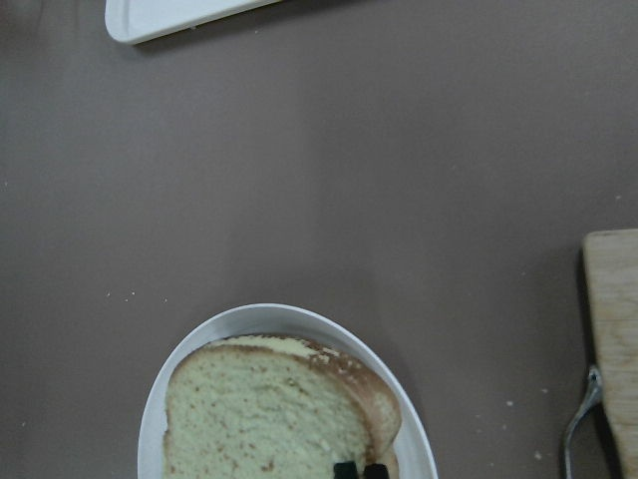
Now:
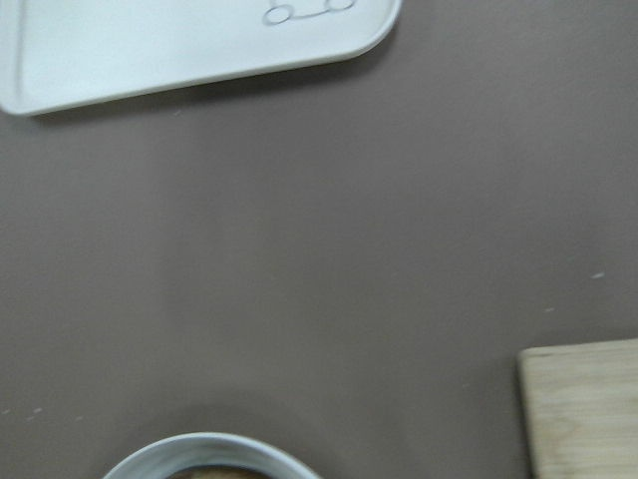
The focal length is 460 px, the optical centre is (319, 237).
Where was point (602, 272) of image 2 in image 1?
out of view
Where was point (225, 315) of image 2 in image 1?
[292, 212]
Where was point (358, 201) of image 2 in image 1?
[423, 97]
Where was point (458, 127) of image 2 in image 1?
[529, 16]
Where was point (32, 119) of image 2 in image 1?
[136, 48]
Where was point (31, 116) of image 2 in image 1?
[135, 44]
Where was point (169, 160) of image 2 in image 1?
[249, 73]
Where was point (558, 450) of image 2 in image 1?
[619, 331]
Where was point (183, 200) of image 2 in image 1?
[260, 108]
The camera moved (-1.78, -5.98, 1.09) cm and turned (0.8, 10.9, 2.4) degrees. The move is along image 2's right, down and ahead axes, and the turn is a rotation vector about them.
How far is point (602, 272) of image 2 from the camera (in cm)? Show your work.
Same point in image 1: out of view, so can't triangulate
Estimated depth: about 23.3 cm
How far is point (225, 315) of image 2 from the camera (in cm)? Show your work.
Same point in image 1: (292, 212)
Lens distortion: small
With the camera's turn undone = (292, 212) rotated by (-0.8, -10.9, -2.4) degrees = (201, 221)
Parallax in y = 221 - 315 = -94 px
Pixels from centre = 221 - 237 = -16 px
Depth = (focal length * move down - pixels from centre * move ahead) / parallax = (460 * (-5.98) - (-16) * 1.09) / (-94) = (-2750.8 - (-17.44)) / (-94) = -2733.36 / (-94) = 29.1 cm
